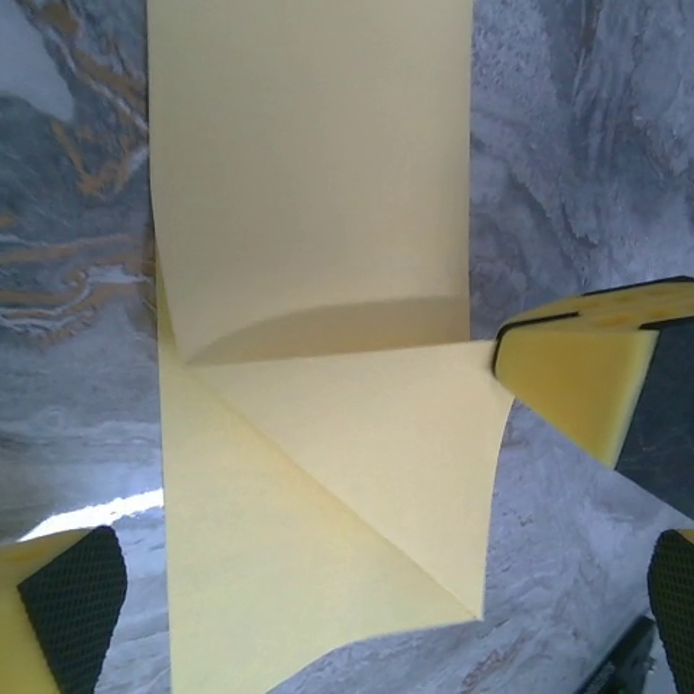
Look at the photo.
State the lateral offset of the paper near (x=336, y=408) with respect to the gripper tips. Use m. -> left 0.013 m
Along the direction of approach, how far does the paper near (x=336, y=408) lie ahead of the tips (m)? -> 0.058 m
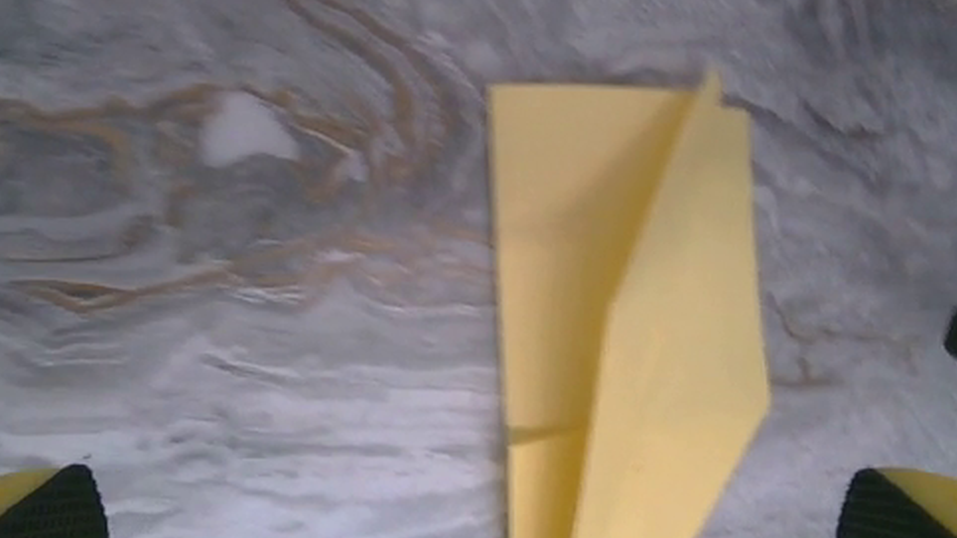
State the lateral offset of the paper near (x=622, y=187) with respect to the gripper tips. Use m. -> right 0.046 m
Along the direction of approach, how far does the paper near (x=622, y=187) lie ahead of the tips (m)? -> 0.145 m
